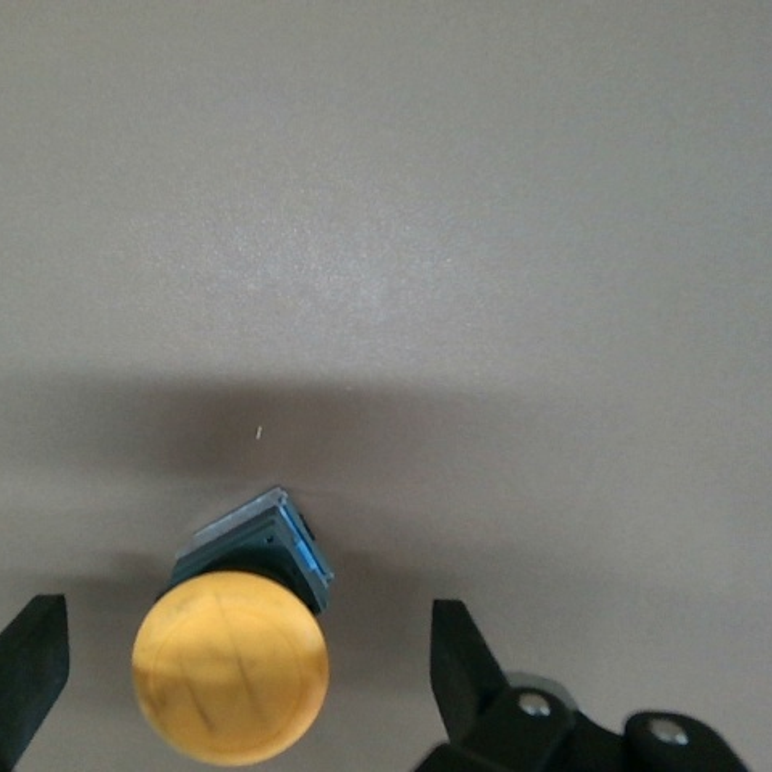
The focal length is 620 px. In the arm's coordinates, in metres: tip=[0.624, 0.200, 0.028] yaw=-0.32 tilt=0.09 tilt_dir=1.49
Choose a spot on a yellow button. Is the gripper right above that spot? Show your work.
Yellow button: at (232, 663)
Spot straight below the gripper: (255, 615)
Offset right in the image ≈ 0.000 m
Offset up in the image ≈ 0.009 m, after correcting for the viewing angle (in raw pixels, the point is below the landing spot)
Image right, in the arm's axes = (cos(yaw), sin(yaw)) = (cos(-0.32), sin(-0.32)) = (0.949, -0.315)
Image up, in the arm's axes = (-sin(yaw), cos(yaw)) = (0.315, 0.949)
Move = offset right × image right + offset up × image up = 0.000 × (0.949, -0.315) + 0.009 × (0.315, 0.949) = (0.003, 0.009) m
New position = tip + move = (0.624, 0.200) + (0.003, 0.009) = (0.627, 0.209) m
Length of the move = √(0.003² + 0.009²) = 0.009 m
Lined up (within 0.02 m)? 0.009 < 0.02, so yes
